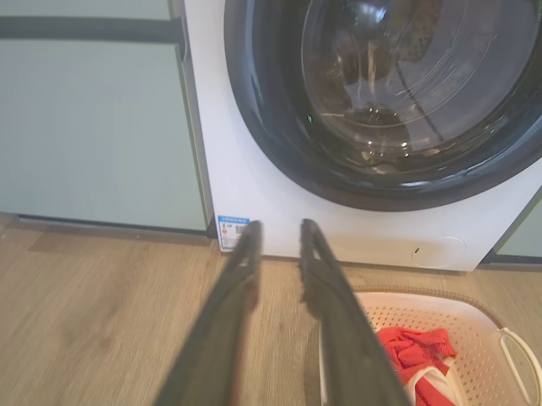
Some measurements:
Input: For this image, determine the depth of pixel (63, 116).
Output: I'd estimate 48.9cm.
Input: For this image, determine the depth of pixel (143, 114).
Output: I'd estimate 46.9cm.
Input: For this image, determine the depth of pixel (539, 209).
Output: I'd estimate 51.6cm.
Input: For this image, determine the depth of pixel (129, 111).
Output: I'd estimate 46.8cm.
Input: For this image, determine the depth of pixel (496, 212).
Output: I'd estimate 51.4cm.
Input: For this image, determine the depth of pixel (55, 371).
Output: I'd estimate 53.4cm.
